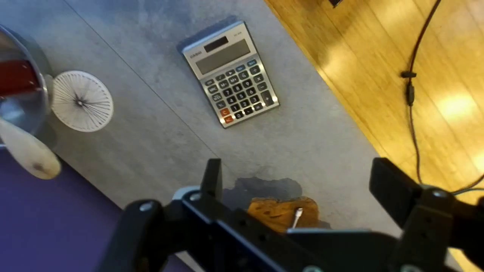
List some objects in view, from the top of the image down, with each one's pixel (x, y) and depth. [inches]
- silver calculator: [227, 63]; 17.1 in
- white round coaster: [81, 101]; 18.7 in
- metal pot: [28, 111]; 18.4 in
- brown wooden block: [278, 215]; 19.9 in

